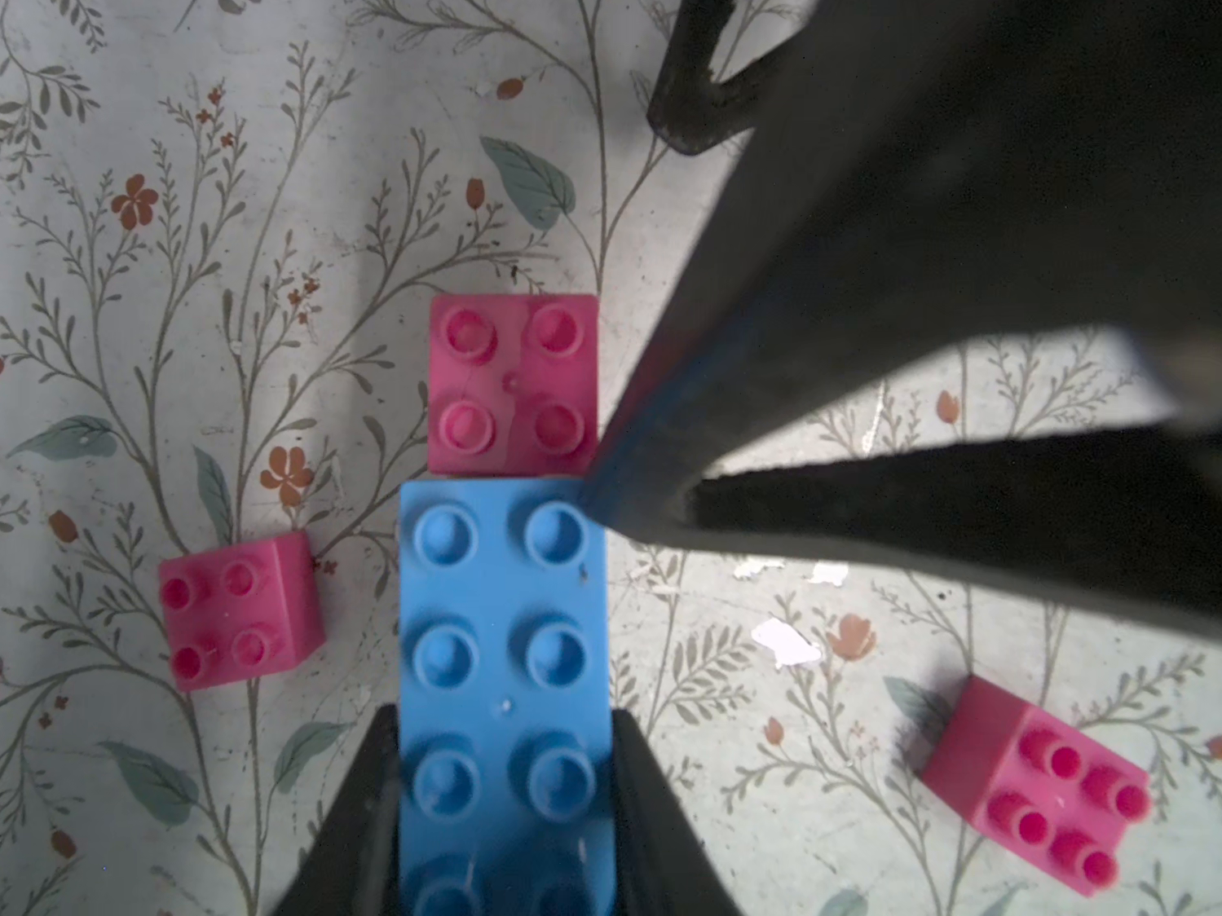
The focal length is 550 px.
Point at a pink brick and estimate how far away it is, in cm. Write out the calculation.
Location: (1017, 771)
Edges: (1003, 846), (1074, 729)
Size in pixels = sqrt((1074 - 1003)**2 + (846 - 729)**2) = 137 px
Actual size ~ 3.1 cm
Distance from the camera = focal length * actual size / size in pixels = 550 * 3.1 / 137 = 12.4 cm
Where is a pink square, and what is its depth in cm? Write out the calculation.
Location: (512, 347)
Edges: (430, 385), (596, 385)
Size in pixels = 596 - 430 = 166 px
Actual size ~ 3.0 cm
Distance from the camera = focal length * actual size / size in pixels = 550 * 3.0 / 166 = 9.9 cm
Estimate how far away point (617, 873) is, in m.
0.077
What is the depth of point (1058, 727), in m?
0.131
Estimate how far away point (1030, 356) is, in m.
0.155
